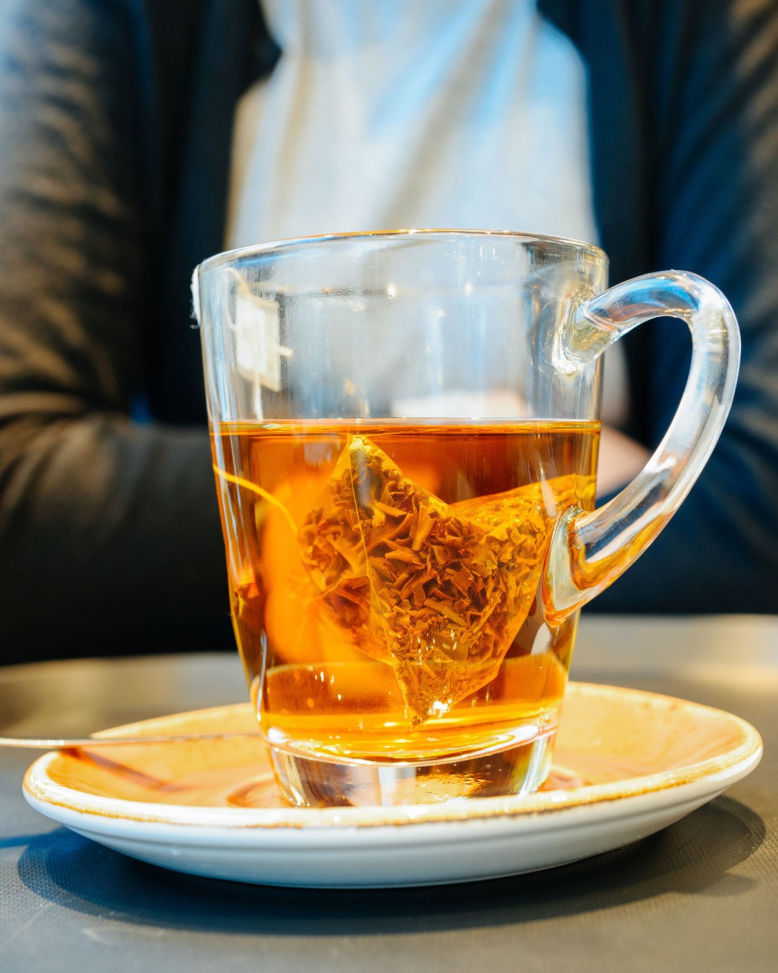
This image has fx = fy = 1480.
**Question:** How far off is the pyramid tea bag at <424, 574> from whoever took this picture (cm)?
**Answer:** 30.6

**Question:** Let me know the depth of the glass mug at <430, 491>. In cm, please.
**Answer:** 31.0

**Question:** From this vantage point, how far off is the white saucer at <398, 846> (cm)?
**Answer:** 25.2

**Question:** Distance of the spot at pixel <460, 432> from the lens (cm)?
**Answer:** 31.4

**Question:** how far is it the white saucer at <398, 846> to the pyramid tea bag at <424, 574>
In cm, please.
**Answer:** 6.9

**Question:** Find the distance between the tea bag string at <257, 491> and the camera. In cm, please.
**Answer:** 33.4

